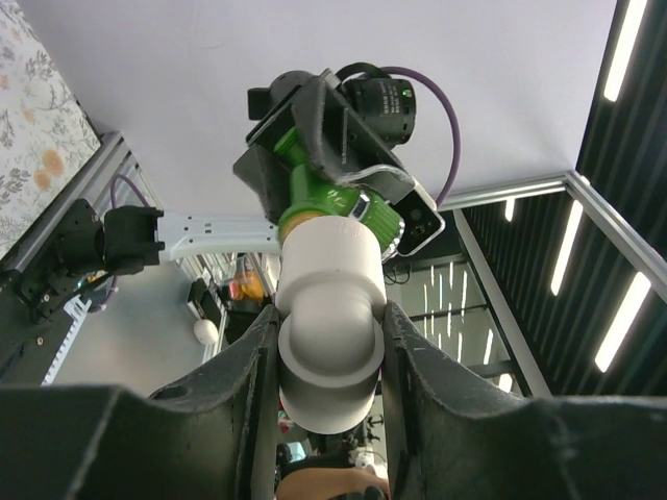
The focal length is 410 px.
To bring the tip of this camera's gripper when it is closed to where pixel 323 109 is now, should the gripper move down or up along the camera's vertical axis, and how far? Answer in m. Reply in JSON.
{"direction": "up", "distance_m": 0.101}

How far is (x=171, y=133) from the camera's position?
795 millimetres

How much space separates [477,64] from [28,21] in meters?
0.731

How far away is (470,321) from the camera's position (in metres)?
4.575

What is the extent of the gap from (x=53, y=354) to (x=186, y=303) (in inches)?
16.45

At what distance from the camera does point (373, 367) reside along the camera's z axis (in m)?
0.118

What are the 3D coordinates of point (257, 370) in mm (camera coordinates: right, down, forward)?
(-16, 24, 82)

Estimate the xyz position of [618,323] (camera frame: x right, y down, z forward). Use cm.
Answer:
(188.8, 49.0, 273.7)

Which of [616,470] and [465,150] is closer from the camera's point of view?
[616,470]

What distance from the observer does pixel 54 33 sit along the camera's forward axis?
64.8cm

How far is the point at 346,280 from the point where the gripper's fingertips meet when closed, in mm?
26

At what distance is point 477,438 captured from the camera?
0.149ft

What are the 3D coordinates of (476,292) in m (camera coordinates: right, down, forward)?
(1.553, 0.466, 4.623)

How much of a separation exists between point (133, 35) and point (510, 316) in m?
4.387

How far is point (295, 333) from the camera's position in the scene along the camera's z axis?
11.8cm

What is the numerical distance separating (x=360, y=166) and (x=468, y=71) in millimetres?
625

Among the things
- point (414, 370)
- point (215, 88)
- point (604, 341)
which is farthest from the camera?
point (604, 341)

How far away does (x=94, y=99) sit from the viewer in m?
0.733

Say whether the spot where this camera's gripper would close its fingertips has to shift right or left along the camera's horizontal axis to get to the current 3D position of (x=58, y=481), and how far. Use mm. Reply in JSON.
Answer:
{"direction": "left", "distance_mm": 18}

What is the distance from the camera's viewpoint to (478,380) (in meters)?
0.076

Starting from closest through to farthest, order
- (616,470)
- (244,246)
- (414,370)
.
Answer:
1. (616,470)
2. (414,370)
3. (244,246)

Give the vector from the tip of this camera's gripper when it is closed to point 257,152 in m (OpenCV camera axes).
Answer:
(-0.045, -0.077, 0.087)

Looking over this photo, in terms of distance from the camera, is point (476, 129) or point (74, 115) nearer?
point (74, 115)

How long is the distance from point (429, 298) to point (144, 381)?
14.066 ft

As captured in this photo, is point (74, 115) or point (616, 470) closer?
point (616, 470)

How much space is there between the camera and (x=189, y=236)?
0.563m

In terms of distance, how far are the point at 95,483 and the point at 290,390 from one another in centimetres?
9.3
